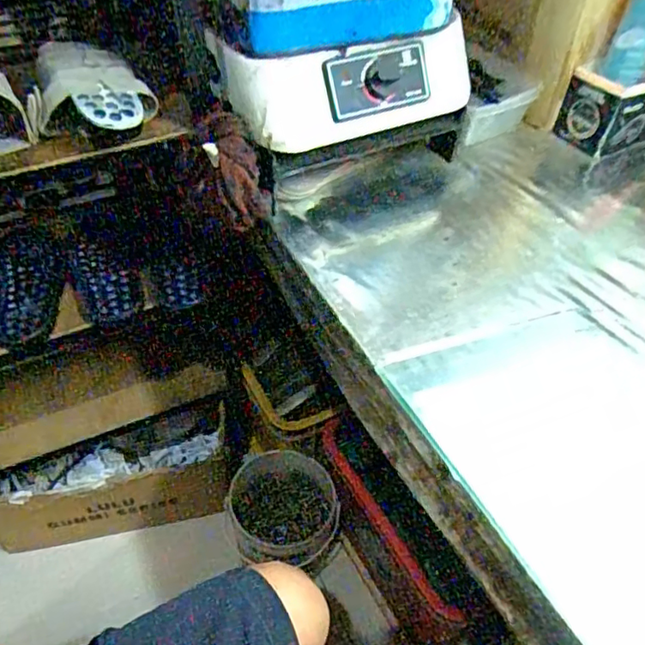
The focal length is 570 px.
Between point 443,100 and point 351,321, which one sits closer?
point 351,321

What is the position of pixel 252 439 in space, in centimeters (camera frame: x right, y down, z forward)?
(-12.2, 20.4, 95.9)

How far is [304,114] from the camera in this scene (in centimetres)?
63.0

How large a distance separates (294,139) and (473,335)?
285 mm

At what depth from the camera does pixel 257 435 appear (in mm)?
960

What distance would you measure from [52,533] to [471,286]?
33.72 inches

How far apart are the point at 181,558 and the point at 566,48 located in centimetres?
100.6

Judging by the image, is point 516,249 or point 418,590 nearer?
point 516,249

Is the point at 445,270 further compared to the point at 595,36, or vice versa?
the point at 595,36

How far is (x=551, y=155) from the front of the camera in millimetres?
776

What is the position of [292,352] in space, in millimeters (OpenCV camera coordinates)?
(-51, 52, 939)

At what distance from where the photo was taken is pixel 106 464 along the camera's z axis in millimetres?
1082

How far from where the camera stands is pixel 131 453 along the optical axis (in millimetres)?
1090

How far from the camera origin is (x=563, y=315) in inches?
22.39

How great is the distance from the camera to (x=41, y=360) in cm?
80.6

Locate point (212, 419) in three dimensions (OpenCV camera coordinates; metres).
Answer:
(-0.207, 0.183, 1.034)

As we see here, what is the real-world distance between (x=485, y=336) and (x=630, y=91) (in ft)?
1.325

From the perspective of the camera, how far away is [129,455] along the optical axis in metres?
1.091

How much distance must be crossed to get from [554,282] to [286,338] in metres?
0.436

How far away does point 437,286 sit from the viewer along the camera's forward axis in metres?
0.604

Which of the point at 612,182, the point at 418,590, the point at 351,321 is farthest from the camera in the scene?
the point at 418,590

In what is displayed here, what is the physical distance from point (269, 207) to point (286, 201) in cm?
3.4

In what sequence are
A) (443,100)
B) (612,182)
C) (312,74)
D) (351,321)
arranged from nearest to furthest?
(351,321) → (312,74) → (443,100) → (612,182)
